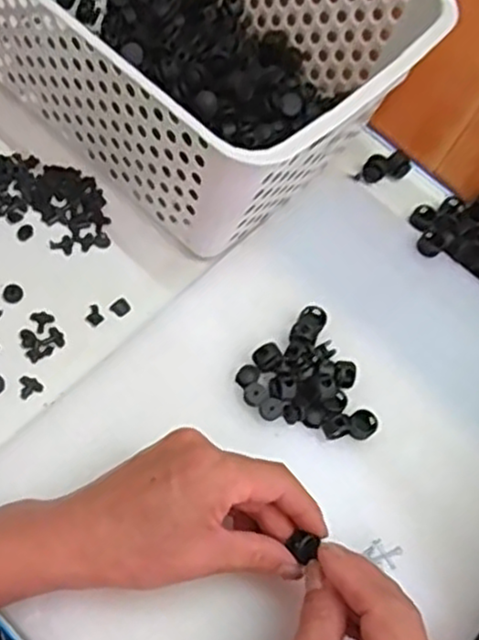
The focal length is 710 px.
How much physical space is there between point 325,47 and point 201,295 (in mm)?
216

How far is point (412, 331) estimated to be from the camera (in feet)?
1.631

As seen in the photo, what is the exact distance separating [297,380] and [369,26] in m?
0.257

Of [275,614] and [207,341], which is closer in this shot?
[275,614]

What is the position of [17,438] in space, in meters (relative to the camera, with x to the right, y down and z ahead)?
(-0.130, 0.069, 0.400)

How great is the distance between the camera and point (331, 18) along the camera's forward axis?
1.817ft

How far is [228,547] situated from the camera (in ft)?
1.139

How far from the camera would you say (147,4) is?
0.579 metres

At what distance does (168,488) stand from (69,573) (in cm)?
6.3

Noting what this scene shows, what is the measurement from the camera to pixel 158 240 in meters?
0.502

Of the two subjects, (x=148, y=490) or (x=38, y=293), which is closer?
(x=148, y=490)

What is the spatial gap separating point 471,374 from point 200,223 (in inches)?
7.97

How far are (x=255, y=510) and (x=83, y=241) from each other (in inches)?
8.81

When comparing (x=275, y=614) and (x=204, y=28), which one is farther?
(x=204, y=28)

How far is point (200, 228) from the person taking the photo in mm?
481

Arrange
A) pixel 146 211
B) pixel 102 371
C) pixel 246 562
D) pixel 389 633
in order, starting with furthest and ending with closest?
pixel 146 211
pixel 102 371
pixel 246 562
pixel 389 633

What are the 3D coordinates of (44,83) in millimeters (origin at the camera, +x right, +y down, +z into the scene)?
(-132, -155, 493)

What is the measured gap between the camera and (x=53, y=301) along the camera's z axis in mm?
455

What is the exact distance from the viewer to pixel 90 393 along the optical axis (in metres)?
0.425

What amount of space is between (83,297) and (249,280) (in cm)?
10.8

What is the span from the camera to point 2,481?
1.268 feet

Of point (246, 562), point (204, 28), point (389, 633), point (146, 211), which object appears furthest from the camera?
point (204, 28)

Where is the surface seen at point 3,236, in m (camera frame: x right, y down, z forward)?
(-0.158, -0.055, 0.473)
